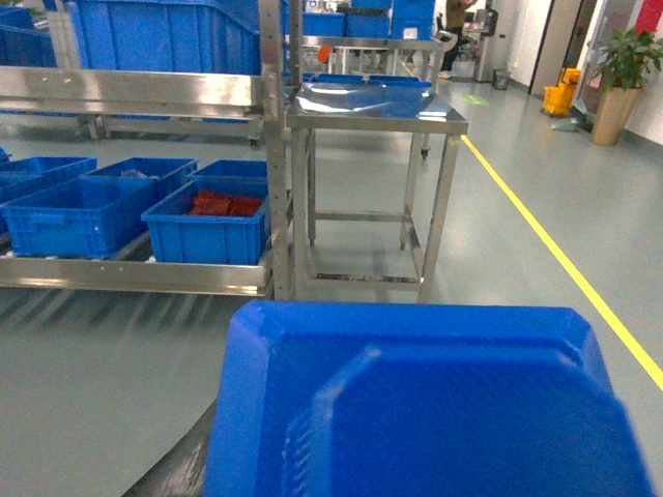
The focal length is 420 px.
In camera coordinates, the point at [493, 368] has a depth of 6.8 cm.
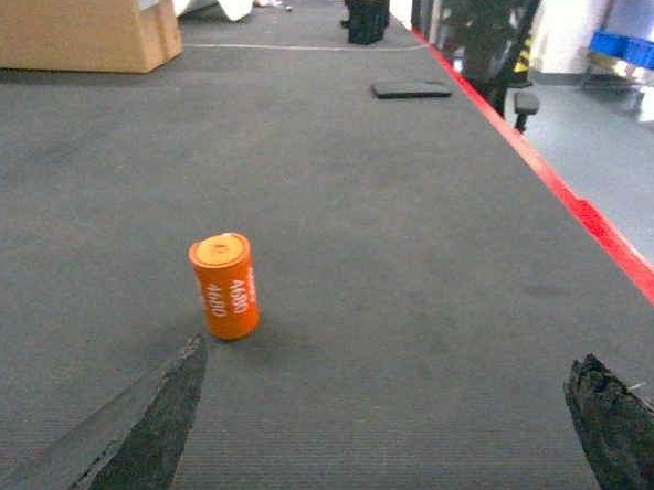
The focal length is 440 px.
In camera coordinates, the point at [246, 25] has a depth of 173.9 cm.
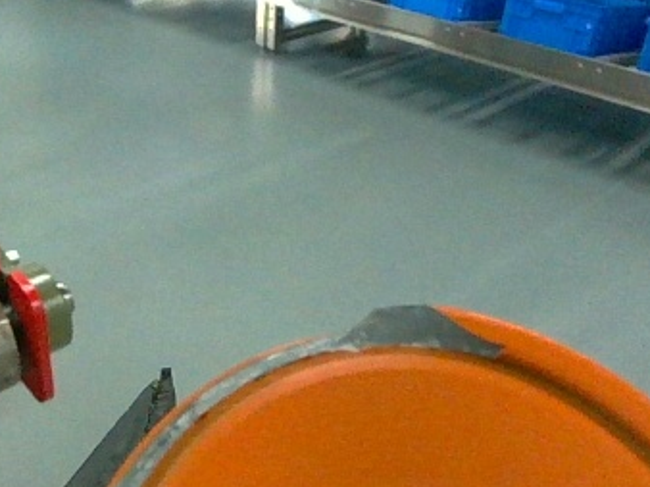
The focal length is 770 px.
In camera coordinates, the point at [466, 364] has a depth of 8.4 cm.
